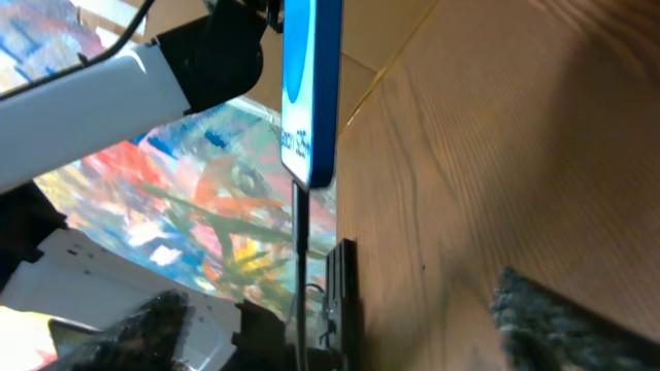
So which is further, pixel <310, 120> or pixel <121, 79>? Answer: Pixel <121, 79>
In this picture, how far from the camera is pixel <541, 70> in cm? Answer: 32.9 cm
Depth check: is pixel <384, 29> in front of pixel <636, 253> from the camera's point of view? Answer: No
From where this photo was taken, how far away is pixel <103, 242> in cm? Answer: 119.9 cm
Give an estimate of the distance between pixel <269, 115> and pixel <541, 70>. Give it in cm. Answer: 60.8 cm
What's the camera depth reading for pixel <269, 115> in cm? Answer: 82.0 cm
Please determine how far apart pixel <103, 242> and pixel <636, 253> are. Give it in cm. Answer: 141.9 cm
